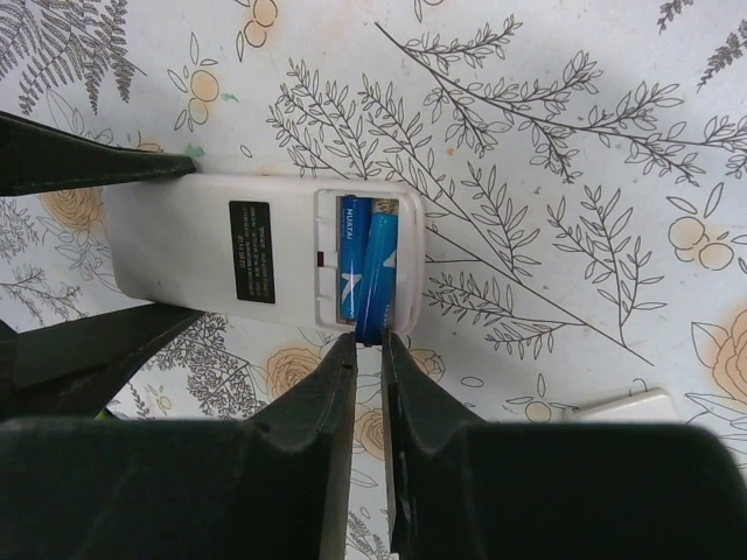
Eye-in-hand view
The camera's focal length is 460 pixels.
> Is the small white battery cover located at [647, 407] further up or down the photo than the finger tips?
In the photo, the small white battery cover located at [647, 407] appears further down.
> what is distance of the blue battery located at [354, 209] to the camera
Maybe 5.9 inches.
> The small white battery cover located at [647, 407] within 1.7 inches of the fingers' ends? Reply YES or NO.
NO.
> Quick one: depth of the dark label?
That's 6.3 inches.
